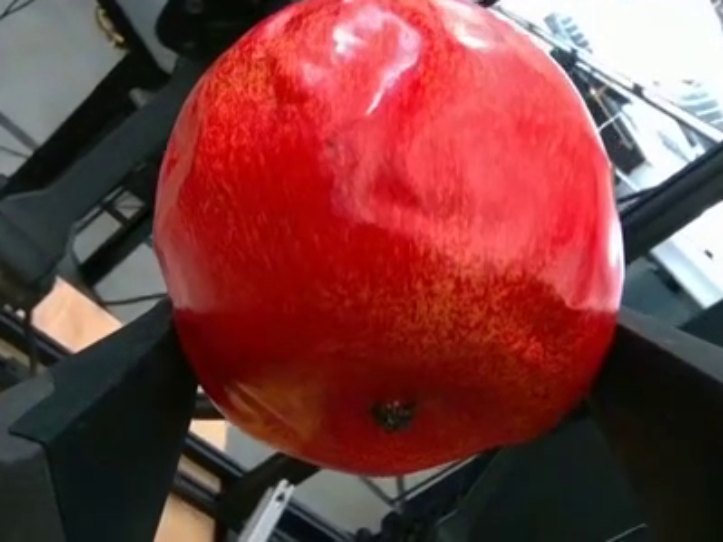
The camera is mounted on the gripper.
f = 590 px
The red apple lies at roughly 7.2 centimetres from the camera.
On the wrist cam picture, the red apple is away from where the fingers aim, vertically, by 2.9 centimetres up.
